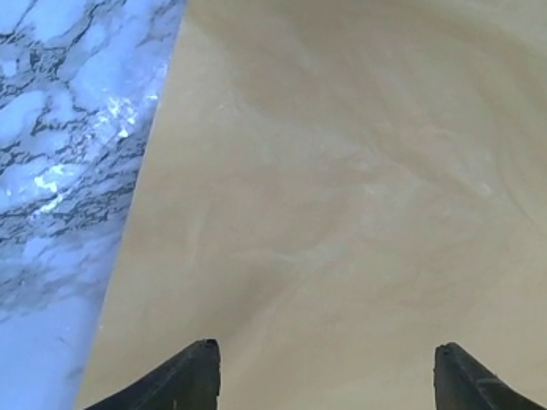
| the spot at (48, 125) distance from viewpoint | 222 millimeters |
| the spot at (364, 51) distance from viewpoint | 208 millimeters |
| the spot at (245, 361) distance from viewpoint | 223 millimeters |
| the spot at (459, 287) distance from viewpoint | 229 millimeters |
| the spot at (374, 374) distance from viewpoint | 233 millimeters |
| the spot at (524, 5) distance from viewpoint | 214 millimeters |
